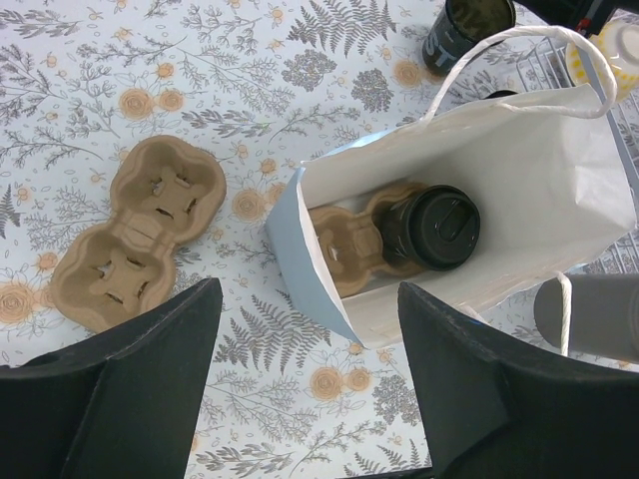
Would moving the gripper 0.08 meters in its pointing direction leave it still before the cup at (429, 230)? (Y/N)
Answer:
Y
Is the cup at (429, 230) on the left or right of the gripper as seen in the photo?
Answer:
right
